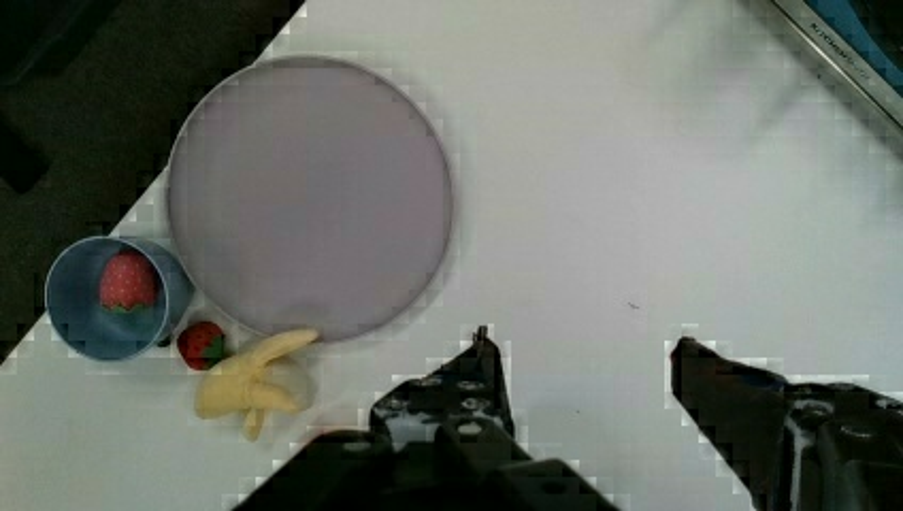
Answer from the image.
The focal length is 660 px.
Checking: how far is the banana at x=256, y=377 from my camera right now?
Roughly 51.2cm.

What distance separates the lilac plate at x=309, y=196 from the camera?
Looks like 54.0cm.

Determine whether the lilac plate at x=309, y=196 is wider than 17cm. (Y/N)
Y.

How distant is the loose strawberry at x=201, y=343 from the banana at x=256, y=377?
Approximately 5.8cm.

